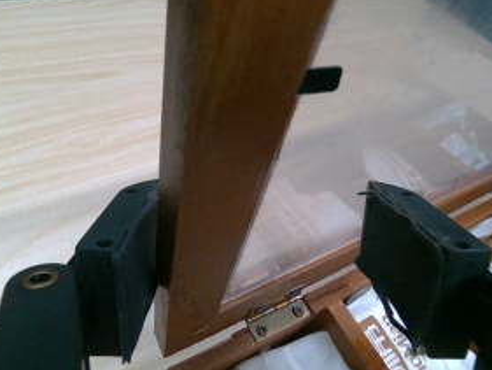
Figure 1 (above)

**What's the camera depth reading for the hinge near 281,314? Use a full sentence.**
The scene depth at the hinge near 281,314 is 13.6 centimetres.

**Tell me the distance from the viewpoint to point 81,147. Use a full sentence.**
The distance from the camera to point 81,147 is 22.6 centimetres.

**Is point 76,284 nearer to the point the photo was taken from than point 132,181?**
yes

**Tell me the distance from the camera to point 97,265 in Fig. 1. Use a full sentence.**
From where the picture was taken, point 97,265 in Fig. 1 is about 6.6 centimetres away.

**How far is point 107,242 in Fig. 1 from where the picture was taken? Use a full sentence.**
Along the camera's viewing axis, point 107,242 in Fig. 1 is 6.9 centimetres out.

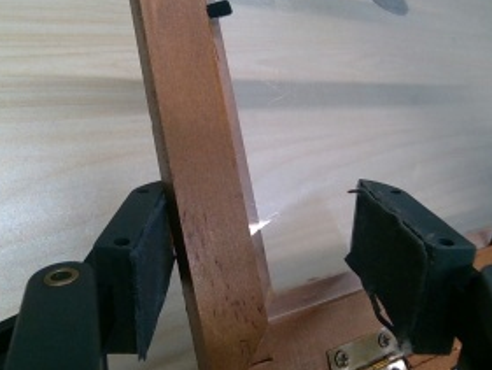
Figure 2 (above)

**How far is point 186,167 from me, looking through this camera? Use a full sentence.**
The scene depth at point 186,167 is 8.2 centimetres.

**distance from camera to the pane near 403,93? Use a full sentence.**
In this image, the depth of the pane near 403,93 is roughly 27.3 centimetres.

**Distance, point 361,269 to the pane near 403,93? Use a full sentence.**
Going straight from point 361,269 to the pane near 403,93 covers 21.1 centimetres.

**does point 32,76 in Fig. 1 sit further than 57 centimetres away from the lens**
no

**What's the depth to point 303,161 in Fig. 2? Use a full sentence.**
The depth of point 303,161 in Fig. 2 is 19.9 centimetres.

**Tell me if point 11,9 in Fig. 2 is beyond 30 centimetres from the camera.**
no

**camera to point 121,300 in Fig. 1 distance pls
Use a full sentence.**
The distance between the lens and point 121,300 in Fig. 1 is 6.8 centimetres.

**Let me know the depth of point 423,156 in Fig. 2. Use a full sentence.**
The distance between the lens and point 423,156 in Fig. 2 is 24.5 centimetres.

